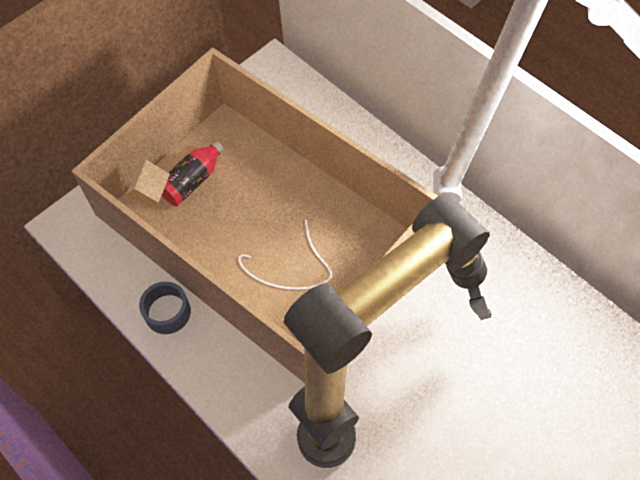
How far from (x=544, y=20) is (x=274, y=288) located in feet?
5.935

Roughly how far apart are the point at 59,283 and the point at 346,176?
1079mm

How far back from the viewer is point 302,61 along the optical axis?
1963 millimetres

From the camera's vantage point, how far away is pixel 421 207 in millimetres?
1625

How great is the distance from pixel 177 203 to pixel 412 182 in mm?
499

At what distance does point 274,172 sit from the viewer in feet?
5.948

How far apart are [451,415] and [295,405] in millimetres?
335

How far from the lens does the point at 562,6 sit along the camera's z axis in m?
3.012

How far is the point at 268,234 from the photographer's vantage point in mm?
1739

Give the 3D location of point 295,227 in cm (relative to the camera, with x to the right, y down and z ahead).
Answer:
(-5.1, -2.6, 174.5)

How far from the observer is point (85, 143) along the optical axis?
2.106 m

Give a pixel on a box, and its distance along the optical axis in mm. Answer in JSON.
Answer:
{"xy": [148, 184], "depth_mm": 1674}

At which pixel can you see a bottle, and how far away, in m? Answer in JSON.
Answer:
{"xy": [191, 173], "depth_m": 1.748}

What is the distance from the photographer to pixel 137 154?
1.757m

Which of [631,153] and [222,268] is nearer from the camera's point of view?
[631,153]

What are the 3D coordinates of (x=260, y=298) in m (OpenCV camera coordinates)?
(-0.119, 0.117, 1.670)

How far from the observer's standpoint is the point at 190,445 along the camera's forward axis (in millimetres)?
2296

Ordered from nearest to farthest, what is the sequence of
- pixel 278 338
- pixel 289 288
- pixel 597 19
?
1. pixel 597 19
2. pixel 278 338
3. pixel 289 288

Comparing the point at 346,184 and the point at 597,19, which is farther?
the point at 346,184
